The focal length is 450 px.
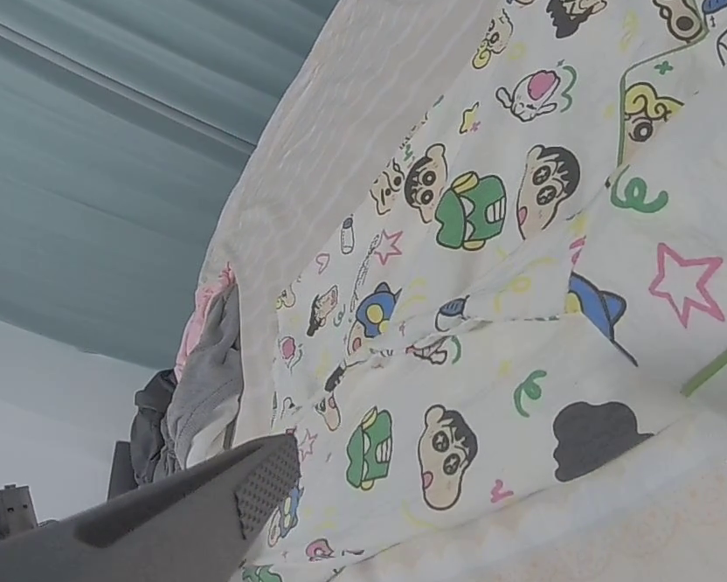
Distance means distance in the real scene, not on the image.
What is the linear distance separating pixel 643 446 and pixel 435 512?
0.368 feet

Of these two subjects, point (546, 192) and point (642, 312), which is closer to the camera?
point (642, 312)

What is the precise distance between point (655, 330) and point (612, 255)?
0.088 ft

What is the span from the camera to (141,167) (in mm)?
1790

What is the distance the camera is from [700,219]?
9.8 centimetres

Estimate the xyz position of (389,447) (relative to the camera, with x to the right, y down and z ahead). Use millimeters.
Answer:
(12, 87, 254)

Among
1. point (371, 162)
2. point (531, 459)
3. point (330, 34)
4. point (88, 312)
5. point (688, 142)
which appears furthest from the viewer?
point (88, 312)

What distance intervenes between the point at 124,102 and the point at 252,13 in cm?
58.9

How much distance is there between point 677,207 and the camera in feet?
0.34

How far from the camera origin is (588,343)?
0.498 feet

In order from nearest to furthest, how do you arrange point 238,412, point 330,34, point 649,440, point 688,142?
point 688,142
point 649,440
point 238,412
point 330,34

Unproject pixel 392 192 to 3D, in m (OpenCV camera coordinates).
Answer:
(0.023, -0.081, 0.377)

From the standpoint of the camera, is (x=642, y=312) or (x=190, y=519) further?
(x=642, y=312)

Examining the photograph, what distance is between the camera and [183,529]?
6.9cm

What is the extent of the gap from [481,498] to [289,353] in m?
0.31

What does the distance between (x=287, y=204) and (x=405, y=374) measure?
21.60 inches

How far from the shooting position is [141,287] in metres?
2.24

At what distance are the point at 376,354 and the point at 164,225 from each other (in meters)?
1.95

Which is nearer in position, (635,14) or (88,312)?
(635,14)

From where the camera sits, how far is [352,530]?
0.27m

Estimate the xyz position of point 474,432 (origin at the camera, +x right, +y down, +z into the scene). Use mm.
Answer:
(47, 65, 200)

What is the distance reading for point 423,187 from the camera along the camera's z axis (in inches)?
12.67

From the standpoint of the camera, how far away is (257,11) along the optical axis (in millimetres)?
1411
